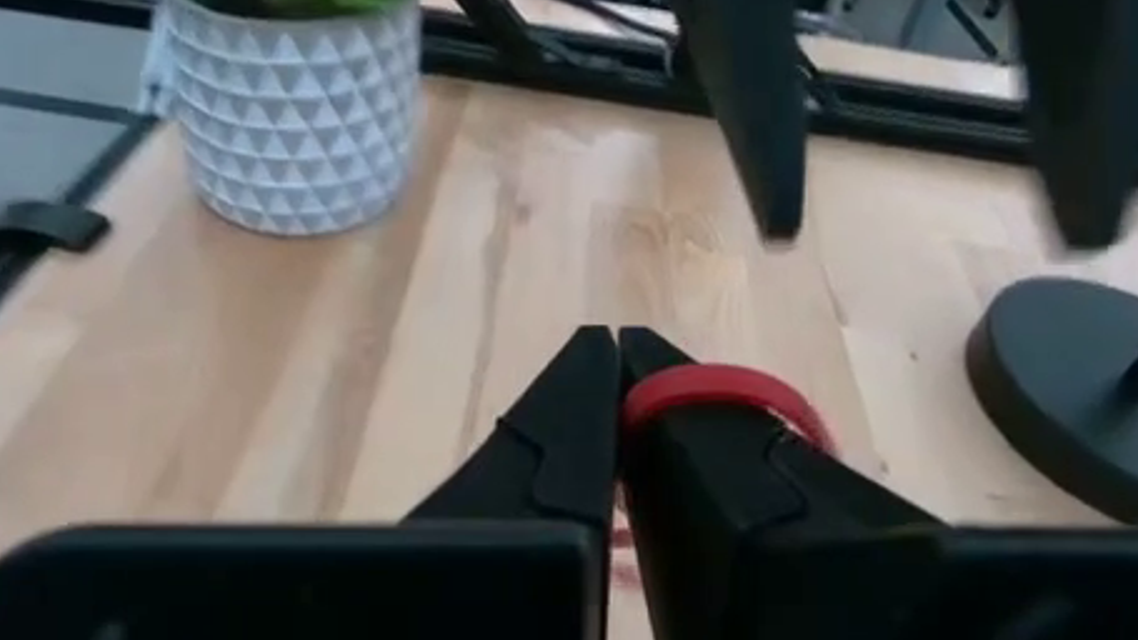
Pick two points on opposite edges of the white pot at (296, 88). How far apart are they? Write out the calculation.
Real size ≈ 12.3 cm
Edges: (176, 111), (416, 116)
Apparent size = √((416 - 176)² + (116 - 111)²) = 240 px
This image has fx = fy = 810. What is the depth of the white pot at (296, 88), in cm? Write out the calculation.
Depth = focal length × real size / apparent size = 810 × 12.3 / 240 = 41.5 cm
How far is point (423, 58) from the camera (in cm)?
60.1
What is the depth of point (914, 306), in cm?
46.0
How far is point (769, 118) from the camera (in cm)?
10.4
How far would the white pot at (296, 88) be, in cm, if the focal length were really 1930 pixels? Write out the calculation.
Depth = focal length × real size / apparent size = 1930 × 12.3 / 240 = 98.9 cm
